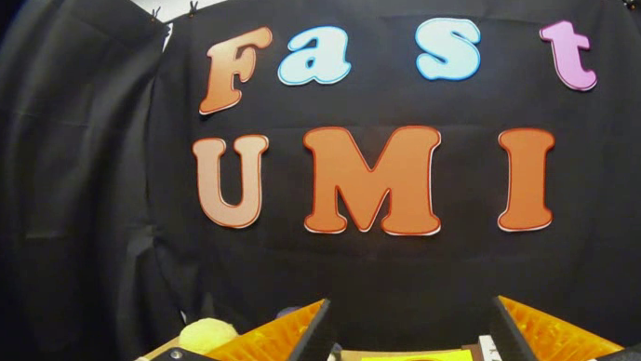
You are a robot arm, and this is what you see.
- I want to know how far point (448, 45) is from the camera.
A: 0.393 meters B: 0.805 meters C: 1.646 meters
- B
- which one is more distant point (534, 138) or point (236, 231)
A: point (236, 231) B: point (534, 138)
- A
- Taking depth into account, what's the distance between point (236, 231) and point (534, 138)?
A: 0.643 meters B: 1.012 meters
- B
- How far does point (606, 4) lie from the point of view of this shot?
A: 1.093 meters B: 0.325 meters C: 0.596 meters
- C
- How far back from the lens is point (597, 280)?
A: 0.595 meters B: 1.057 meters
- A
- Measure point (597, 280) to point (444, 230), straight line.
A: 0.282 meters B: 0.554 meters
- B
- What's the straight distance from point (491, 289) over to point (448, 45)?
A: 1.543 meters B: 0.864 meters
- B
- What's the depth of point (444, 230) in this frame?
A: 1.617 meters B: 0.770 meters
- B
